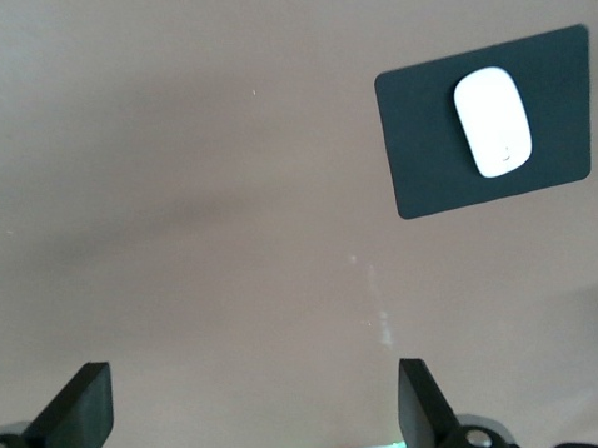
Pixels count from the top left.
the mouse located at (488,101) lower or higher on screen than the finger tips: Higher.
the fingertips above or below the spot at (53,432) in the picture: Above.
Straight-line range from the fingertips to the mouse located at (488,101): 39 centimetres.
